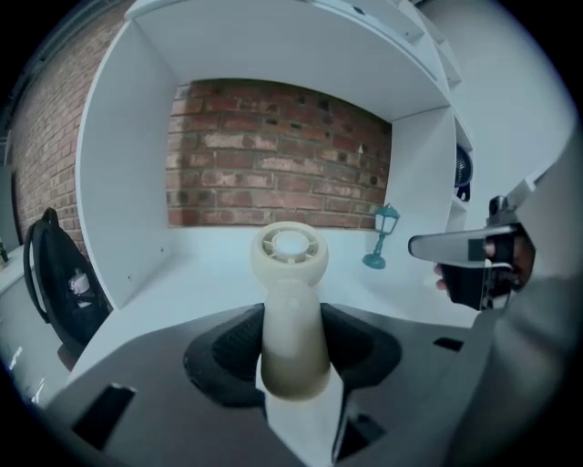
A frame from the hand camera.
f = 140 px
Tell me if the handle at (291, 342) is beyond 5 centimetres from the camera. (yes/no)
yes
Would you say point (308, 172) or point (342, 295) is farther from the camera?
Point (308, 172), it's more distant.
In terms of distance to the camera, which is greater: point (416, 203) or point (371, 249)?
Point (371, 249) lies farther out.
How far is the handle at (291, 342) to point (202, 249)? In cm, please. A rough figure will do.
I get 38 centimetres.
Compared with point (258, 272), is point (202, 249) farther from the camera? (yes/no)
yes
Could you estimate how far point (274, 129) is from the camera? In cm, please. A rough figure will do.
I'd say 37 centimetres.
